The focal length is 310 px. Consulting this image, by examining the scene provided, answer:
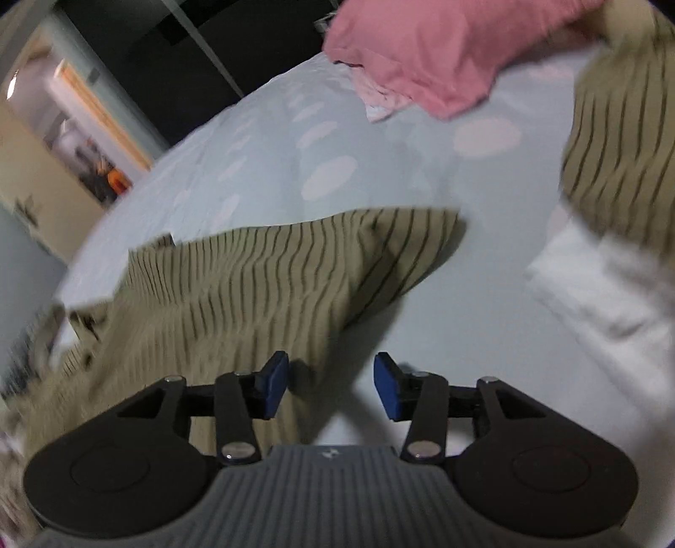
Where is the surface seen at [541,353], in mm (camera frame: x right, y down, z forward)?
(88, 33, 106)

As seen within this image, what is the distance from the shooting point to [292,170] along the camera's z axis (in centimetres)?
31.3

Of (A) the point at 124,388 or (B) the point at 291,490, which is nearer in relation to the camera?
(B) the point at 291,490

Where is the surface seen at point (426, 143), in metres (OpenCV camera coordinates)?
(0.073, -0.112, 0.227)

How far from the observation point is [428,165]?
0.694 ft

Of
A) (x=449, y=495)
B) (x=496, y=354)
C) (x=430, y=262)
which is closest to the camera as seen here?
(x=449, y=495)

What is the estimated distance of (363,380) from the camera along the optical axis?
145 millimetres

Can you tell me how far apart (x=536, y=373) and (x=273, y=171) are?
32.8 centimetres

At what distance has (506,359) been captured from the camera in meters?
0.11

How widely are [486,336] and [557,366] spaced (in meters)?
0.04

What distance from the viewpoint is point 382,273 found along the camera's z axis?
0.17 metres

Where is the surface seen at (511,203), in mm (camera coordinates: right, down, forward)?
(104, -44, 156)

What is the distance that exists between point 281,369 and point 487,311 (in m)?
0.10

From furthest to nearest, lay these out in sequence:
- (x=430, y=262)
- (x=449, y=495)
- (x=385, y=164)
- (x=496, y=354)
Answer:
(x=385, y=164) → (x=430, y=262) → (x=496, y=354) → (x=449, y=495)

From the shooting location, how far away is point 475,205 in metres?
0.17

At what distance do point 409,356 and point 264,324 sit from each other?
77 mm

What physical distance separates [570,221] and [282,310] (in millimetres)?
169

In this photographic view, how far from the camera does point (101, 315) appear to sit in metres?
0.33

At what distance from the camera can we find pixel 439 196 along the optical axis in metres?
0.19

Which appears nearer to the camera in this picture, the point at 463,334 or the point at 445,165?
the point at 463,334

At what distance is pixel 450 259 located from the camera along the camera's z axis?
0.16 m

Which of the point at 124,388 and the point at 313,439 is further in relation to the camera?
the point at 124,388

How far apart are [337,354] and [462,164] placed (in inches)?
6.17
